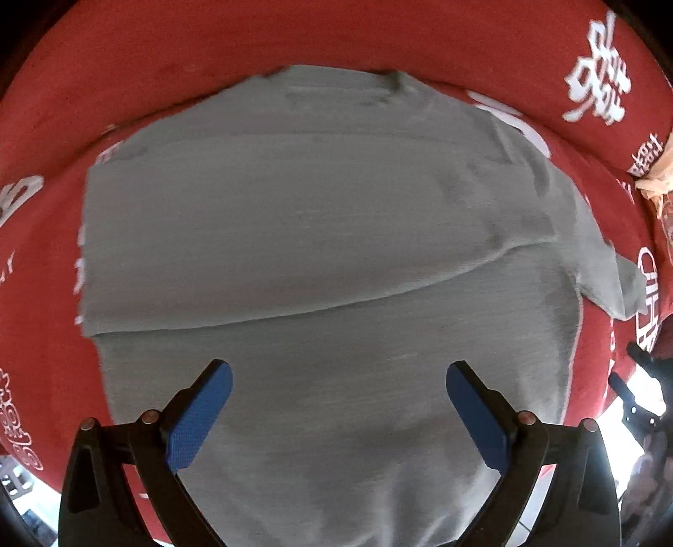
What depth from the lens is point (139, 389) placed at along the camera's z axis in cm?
13.3

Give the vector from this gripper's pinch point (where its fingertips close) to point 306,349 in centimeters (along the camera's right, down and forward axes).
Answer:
(-1.9, 0.4, 2.7)

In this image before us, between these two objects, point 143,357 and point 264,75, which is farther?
point 264,75

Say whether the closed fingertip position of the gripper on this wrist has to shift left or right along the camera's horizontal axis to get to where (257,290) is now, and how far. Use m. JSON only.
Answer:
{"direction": "left", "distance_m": 0.049}

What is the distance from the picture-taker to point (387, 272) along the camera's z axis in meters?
0.167

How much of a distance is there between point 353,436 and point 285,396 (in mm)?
49

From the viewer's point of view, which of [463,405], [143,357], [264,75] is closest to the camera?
[463,405]

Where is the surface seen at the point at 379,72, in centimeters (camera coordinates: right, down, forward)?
(4.9, -25.9, 23.1)

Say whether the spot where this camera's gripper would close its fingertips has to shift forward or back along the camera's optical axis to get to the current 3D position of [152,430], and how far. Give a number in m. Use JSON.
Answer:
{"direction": "back", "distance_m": 0.074}

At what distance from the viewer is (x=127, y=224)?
14.4cm

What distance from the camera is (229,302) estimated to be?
15.1 centimetres

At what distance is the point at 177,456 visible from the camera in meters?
0.057

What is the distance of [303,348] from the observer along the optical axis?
157mm

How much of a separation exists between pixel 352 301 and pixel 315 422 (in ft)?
0.261

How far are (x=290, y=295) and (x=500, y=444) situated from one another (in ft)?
0.441

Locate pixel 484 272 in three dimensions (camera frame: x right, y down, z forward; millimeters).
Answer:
(118, -12, 186)

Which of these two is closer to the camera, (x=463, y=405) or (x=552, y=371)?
(x=463, y=405)

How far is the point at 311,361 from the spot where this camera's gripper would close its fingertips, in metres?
0.033

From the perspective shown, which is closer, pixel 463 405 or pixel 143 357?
pixel 463 405

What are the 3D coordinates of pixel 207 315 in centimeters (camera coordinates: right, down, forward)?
(-8.2, 1.7, 14.8)

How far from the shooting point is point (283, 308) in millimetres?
156

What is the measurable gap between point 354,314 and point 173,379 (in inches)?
5.13

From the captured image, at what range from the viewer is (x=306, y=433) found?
14.2 cm

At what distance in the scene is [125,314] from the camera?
0.137 m

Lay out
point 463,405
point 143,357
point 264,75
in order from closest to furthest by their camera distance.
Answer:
point 463,405, point 143,357, point 264,75

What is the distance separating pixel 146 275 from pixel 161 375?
0.068m

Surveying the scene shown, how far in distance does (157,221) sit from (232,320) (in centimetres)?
9.3
